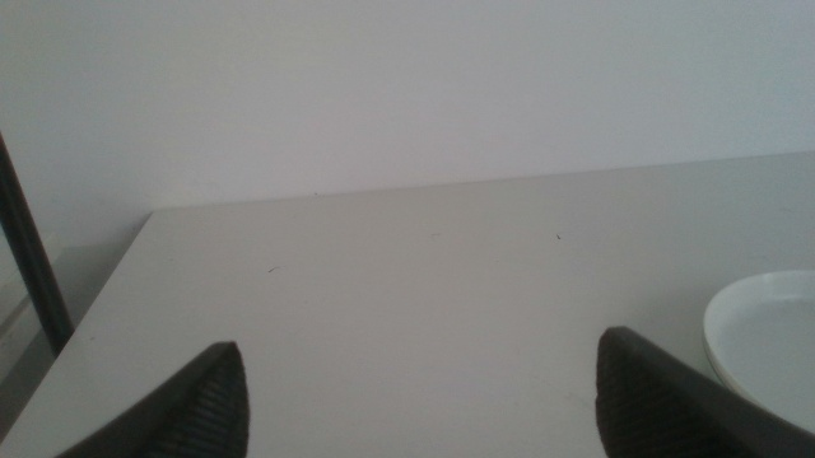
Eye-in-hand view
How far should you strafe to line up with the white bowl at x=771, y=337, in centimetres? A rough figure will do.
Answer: Close to 23 cm to the right.
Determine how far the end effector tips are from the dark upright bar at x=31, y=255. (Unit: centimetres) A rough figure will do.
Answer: Around 38 cm, I'd say.
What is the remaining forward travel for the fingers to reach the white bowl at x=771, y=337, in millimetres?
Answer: Roughly 216 mm ahead of the tips.
